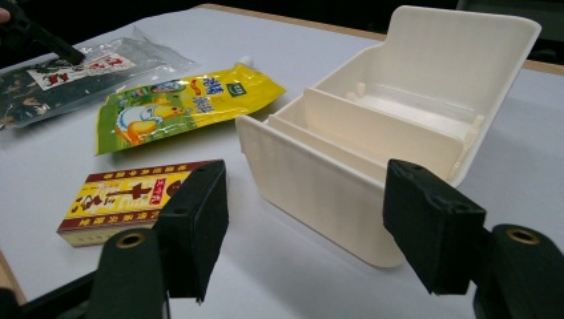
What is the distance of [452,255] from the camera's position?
0.069m

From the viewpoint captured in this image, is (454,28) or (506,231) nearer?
(506,231)

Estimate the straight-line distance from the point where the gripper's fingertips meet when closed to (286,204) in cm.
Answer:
10.4

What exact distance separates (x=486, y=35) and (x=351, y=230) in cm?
22.6

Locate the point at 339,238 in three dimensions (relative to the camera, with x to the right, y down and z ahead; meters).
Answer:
(0.039, 0.053, 0.193)

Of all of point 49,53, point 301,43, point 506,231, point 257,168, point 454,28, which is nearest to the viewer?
point 506,231

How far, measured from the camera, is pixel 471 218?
6.6 cm

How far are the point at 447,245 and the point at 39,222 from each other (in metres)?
0.307

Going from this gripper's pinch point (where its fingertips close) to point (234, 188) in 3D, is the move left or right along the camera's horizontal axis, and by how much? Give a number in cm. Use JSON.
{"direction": "left", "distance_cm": 5.0}

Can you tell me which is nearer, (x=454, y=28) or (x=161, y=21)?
(x=454, y=28)

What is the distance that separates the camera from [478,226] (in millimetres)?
66

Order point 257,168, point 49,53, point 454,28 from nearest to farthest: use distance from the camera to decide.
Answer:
point 257,168
point 454,28
point 49,53

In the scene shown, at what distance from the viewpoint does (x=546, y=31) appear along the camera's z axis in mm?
1314

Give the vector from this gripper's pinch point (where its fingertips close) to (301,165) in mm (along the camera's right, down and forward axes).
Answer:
(2, -3, 51)

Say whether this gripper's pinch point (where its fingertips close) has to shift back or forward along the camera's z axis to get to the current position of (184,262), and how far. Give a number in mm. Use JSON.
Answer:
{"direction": "back", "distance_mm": 43}

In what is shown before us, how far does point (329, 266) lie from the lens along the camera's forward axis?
19.7cm

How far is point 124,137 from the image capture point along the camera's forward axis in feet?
0.943

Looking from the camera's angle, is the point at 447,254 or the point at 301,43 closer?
the point at 447,254

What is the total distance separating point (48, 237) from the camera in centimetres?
23.5

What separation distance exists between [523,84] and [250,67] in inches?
13.29

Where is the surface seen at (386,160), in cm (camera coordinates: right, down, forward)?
(8.4, 0.1, 23.0)

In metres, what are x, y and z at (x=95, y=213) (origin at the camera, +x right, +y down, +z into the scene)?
(-0.142, 0.041, 0.219)

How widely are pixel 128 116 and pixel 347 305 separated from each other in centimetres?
27.8

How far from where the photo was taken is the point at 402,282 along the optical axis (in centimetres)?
18.5

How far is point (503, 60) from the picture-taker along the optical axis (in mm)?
256

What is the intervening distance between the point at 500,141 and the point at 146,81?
43.9 centimetres

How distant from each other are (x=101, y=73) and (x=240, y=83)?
0.206 metres
